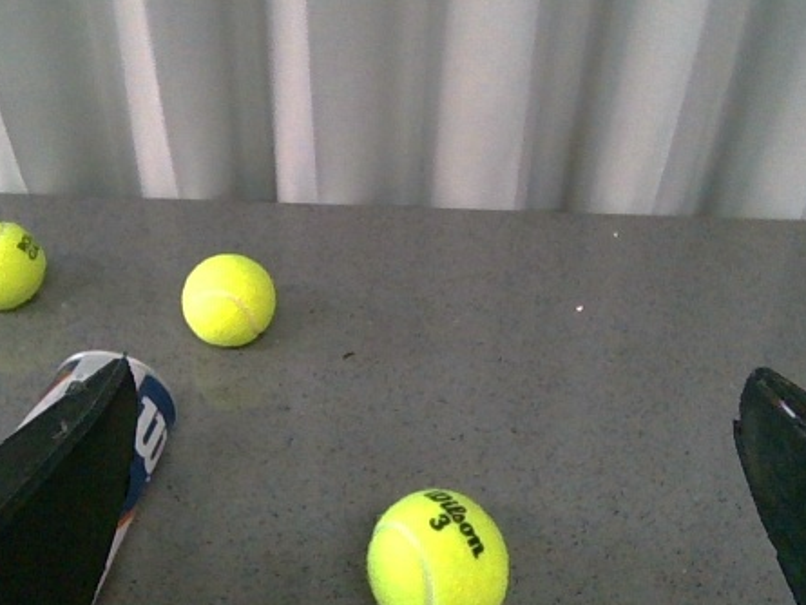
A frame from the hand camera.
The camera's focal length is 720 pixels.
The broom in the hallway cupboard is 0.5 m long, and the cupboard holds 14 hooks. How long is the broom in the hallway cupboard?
The broom is 0.5 m long.
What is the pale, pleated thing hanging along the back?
A curtain
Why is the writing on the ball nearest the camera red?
The writing on the nearest ball is actually black, not red.
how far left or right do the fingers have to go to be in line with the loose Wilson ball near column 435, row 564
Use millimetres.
Just about 23 mm right.
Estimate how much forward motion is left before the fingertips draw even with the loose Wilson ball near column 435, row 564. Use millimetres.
It's 128 mm.
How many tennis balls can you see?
There are three tennis balls in view.
